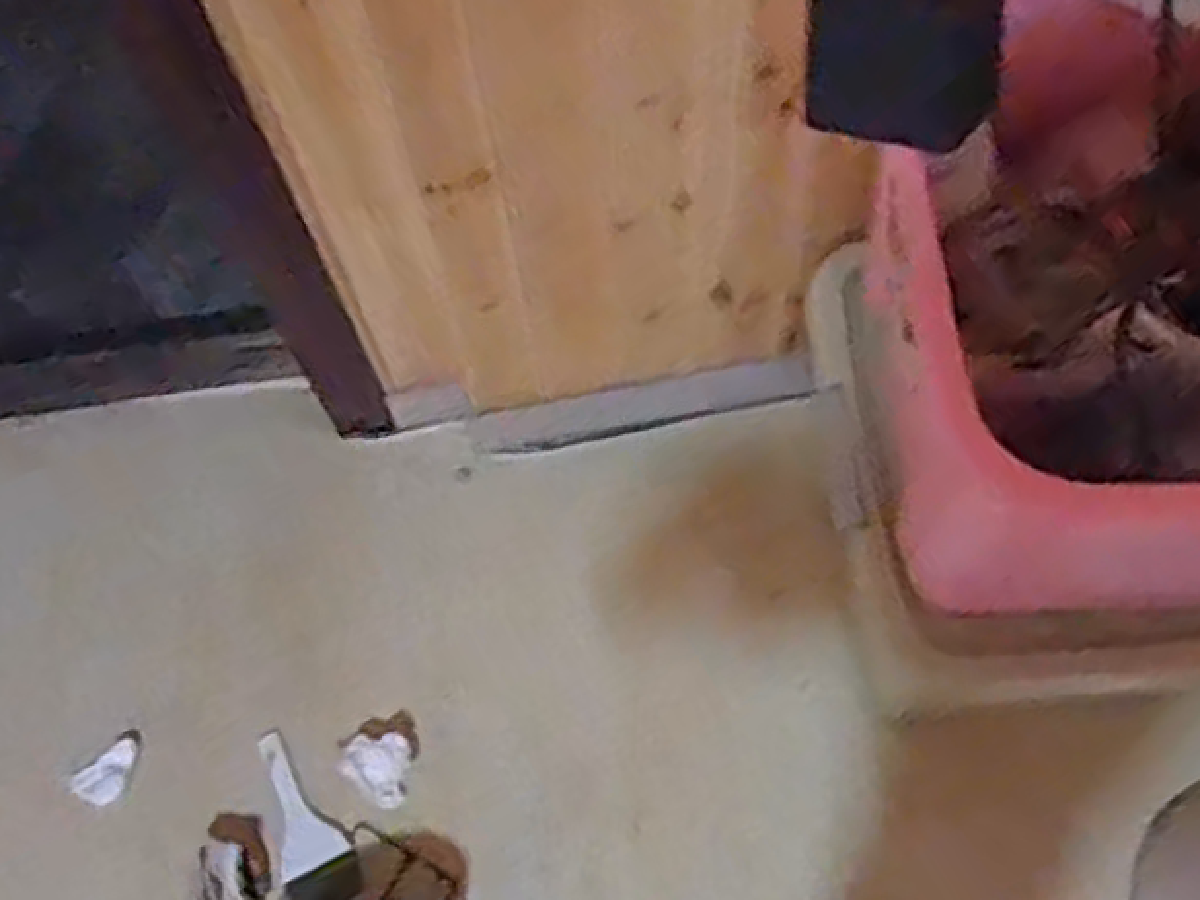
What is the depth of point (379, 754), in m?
1.276
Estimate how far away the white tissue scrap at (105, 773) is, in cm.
128.6
